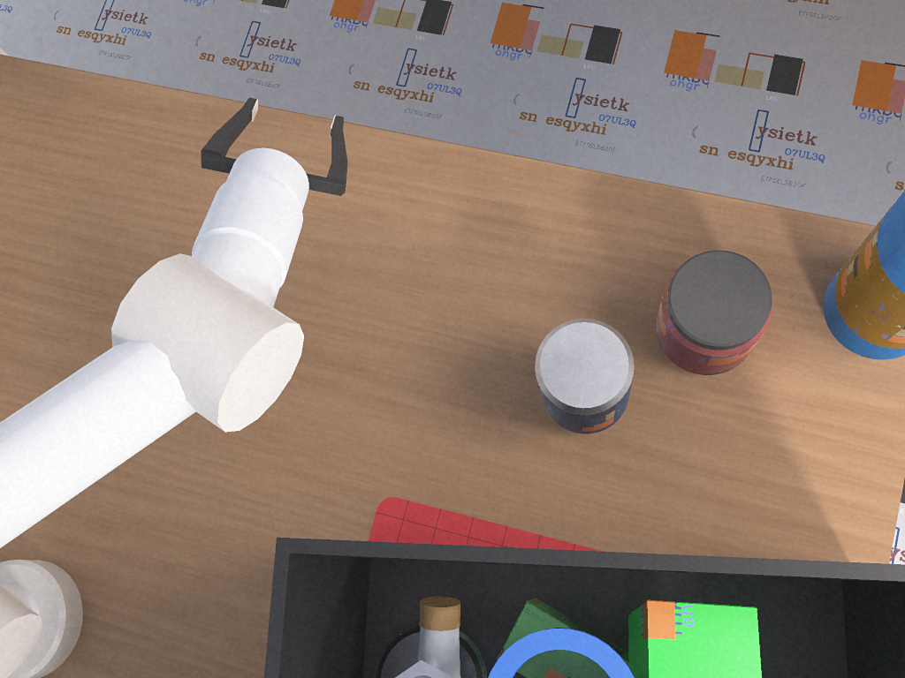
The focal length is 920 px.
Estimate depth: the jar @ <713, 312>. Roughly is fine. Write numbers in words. seventy centimetres
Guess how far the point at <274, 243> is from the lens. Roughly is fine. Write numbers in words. sixty-one centimetres
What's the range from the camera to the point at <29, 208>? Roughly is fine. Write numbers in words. ninety-two centimetres
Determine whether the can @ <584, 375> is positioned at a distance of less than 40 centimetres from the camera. no
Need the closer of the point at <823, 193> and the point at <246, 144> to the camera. the point at <246, 144>
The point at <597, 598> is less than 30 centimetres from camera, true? no
